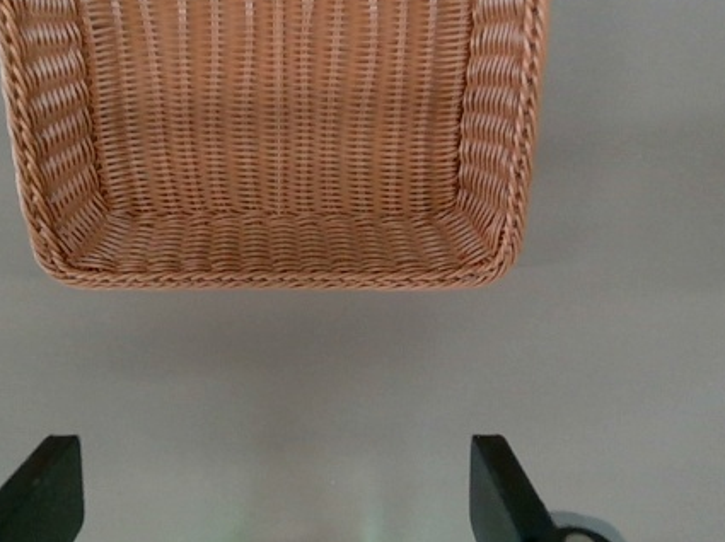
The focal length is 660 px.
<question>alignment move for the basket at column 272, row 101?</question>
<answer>2.5 cm to the left; 10.6 cm up</answer>
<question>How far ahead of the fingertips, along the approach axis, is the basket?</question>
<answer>about 32.9 cm</answer>
